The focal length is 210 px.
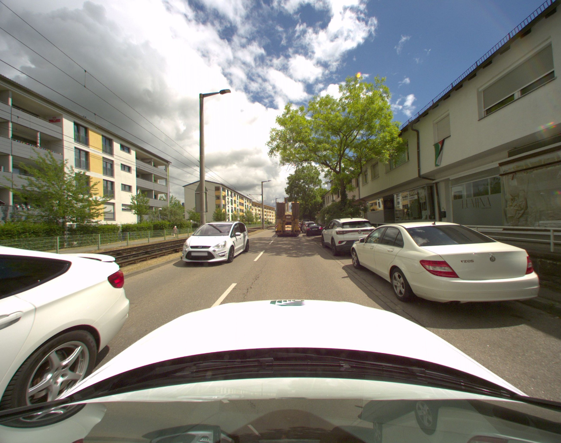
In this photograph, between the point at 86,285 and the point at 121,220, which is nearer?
the point at 86,285

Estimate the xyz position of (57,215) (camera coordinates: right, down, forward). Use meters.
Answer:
(-17.74, -0.40, 16.44)

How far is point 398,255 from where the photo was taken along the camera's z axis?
3.96 metres

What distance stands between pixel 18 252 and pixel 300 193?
4188cm

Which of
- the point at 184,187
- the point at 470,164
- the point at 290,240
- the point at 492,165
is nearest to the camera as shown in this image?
the point at 492,165

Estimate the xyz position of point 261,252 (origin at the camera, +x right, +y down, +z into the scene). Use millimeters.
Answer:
(-1124, 1596, 10375)

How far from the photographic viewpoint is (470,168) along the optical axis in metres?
9.71

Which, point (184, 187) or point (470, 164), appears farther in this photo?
point (184, 187)

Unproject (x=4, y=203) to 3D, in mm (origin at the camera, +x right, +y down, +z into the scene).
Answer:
(-22564, -1344, 16899)

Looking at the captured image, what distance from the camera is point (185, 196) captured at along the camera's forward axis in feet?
214

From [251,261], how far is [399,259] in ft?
18.4

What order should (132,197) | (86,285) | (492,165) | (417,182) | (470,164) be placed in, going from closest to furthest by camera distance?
(86,285)
(492,165)
(470,164)
(417,182)
(132,197)

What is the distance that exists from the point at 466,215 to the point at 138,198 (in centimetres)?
3197

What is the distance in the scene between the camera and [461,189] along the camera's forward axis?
1076cm

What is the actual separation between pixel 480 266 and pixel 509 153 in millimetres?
7813

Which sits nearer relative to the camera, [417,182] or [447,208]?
[447,208]

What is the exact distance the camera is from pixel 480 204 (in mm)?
8939

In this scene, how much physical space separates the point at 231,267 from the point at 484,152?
10.6 meters

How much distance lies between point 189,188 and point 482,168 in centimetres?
6838

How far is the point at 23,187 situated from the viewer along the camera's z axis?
16681 mm

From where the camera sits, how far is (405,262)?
3.73 meters

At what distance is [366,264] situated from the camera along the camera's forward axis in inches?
226

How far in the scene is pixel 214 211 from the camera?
213 feet
